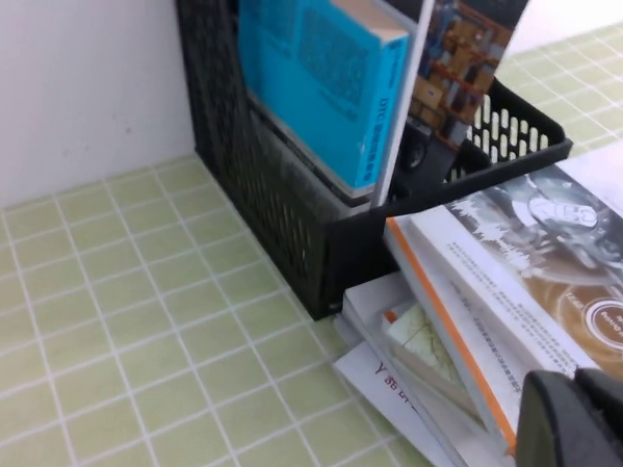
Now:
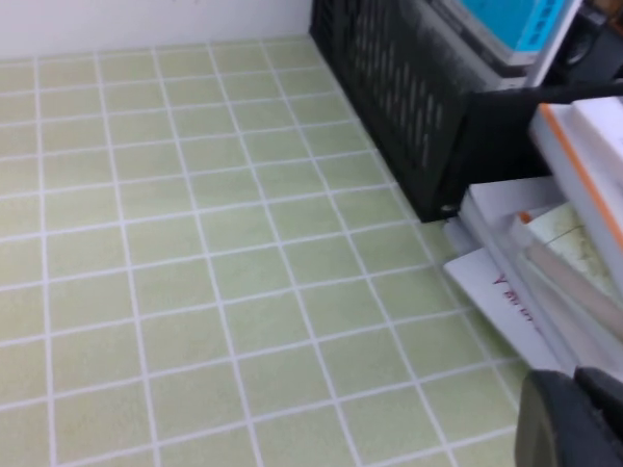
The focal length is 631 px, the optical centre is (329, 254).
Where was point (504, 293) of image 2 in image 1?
[385, 380]
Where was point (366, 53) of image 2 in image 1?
[244, 178]
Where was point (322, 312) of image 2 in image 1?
[238, 425]
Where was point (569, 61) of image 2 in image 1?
[410, 166]
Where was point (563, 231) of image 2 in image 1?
[414, 331]
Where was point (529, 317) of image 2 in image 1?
[406, 398]
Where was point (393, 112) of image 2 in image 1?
[275, 229]
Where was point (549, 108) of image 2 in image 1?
[394, 220]
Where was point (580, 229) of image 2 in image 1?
[428, 326]
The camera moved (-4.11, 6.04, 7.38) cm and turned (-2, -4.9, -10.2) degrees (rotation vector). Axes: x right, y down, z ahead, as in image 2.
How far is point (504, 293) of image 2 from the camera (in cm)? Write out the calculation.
Match in image 1: (385, 380)
Lens distortion: small
With the camera's turn undone = (385, 380) rotated by (2, 4.9, 10.2) degrees = (418, 371)
Parallax in x = 418 - 504 = -86 px
Pixels from centre = 418 - 329 = 89 px
Depth = (focal length · move right - pixels from centre · move ahead) / parallax = (631 · (-4.11) - 89 · 7.38) / (-86) = (-2593.41 - 656.82) / (-86) = -3250.23 / (-86) = 37.8 cm
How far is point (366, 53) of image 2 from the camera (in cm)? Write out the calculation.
Match in image 1: (244, 178)
Lens distortion: small
With the camera's turn undone = (244, 178) rotated by (2, 4.9, 10.2) degrees = (315, 147)
Parallax in y = 147 - 53 = 94 px
Pixels from centre = 147 - 254 = -107 px
Depth = (focal length · move down - pixels from centre · move ahead) / parallax = (631 · 6.04 - (-107) · 7.38) / 94 = (3811.24 - (-789.66)) / 94 = 4600.9 / 94 = 48.9 cm
